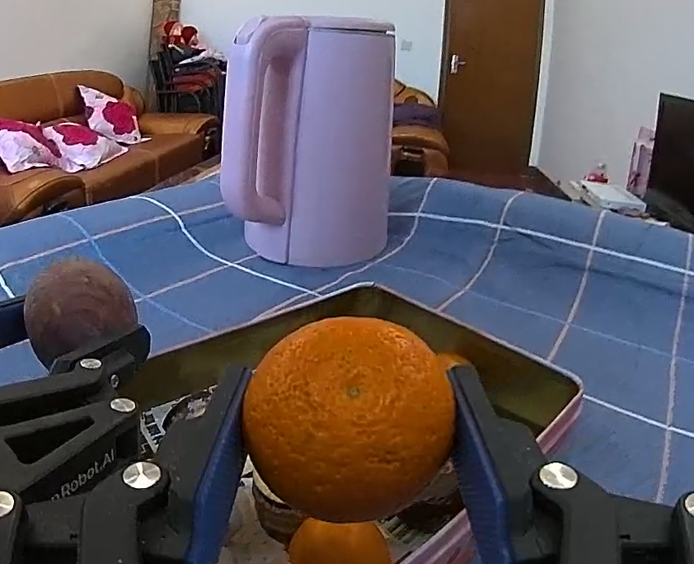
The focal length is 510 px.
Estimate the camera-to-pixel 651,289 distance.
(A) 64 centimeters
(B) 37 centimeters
B
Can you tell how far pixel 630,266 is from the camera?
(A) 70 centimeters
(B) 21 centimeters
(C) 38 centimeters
C
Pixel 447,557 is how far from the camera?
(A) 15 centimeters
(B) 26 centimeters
A
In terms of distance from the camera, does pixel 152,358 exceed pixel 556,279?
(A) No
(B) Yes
A
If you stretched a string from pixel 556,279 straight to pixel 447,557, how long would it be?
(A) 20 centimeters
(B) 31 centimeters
B
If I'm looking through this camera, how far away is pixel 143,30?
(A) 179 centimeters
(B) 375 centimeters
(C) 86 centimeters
B
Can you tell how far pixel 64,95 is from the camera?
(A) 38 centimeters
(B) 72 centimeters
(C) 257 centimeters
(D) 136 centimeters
C
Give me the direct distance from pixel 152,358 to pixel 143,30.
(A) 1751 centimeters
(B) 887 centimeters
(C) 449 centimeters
C
